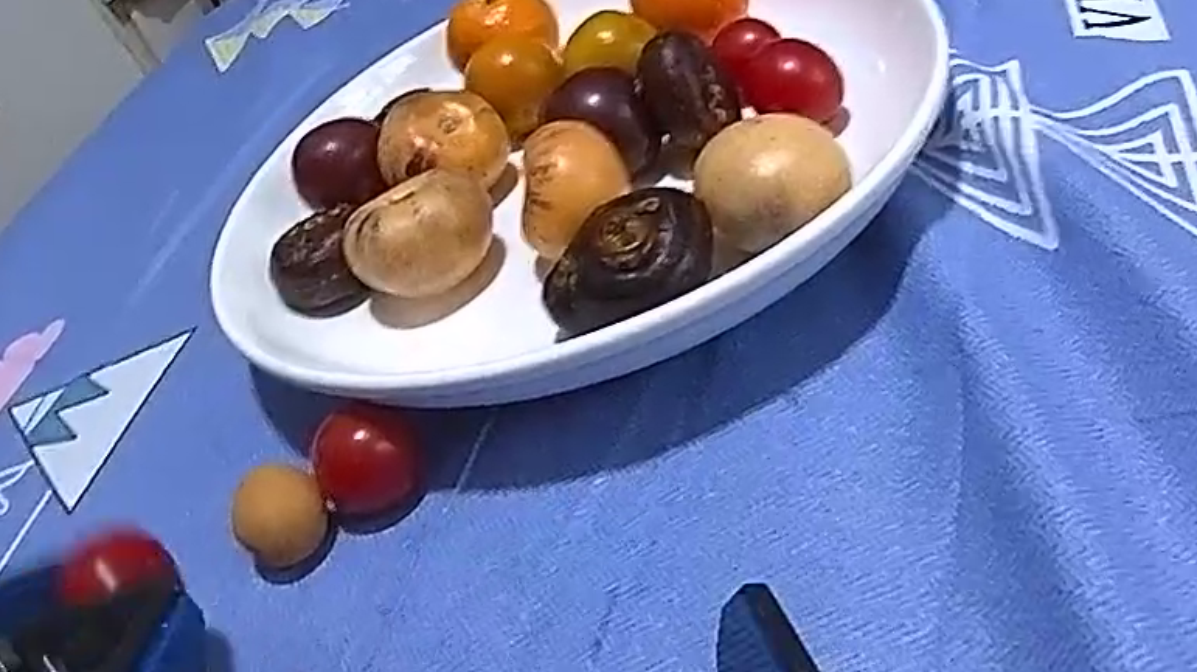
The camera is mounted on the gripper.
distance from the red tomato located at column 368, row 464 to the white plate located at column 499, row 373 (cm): 4.9
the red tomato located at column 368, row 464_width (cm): 3.0
